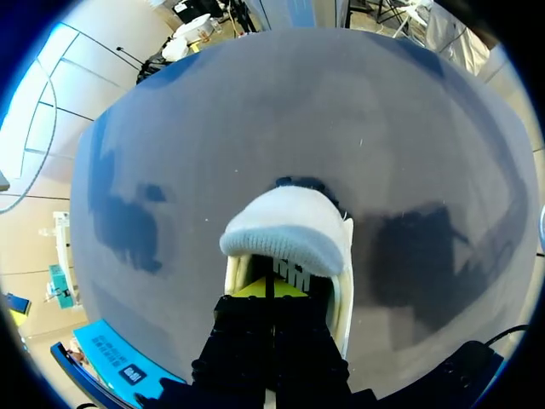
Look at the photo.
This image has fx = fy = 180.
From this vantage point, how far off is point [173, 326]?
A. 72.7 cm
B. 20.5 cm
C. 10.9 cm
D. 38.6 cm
B.
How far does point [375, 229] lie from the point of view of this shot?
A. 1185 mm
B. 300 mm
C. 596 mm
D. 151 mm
D.
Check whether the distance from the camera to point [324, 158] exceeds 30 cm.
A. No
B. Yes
A.
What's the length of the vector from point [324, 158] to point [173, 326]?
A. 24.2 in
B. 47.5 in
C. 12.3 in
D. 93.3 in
C.
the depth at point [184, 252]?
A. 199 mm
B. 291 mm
A.
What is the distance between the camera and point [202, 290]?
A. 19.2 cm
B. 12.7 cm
A.
